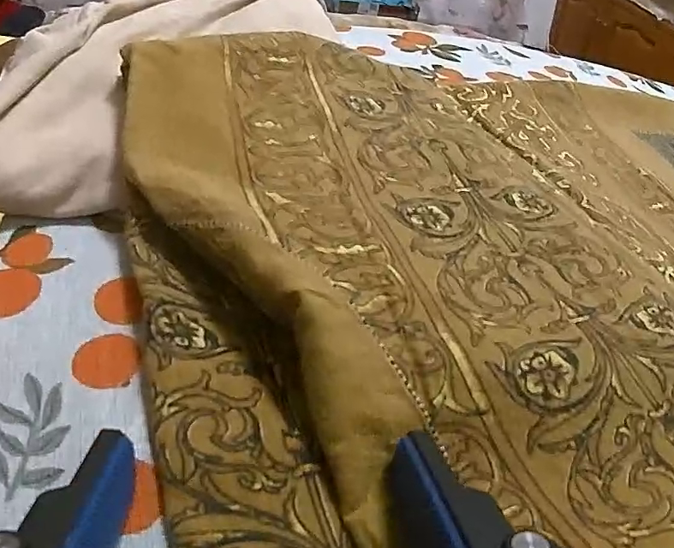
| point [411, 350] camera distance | 13.0 centimetres. |
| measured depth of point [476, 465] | 11.2 centimetres. |
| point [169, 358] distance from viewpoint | 13.4 centimetres. |
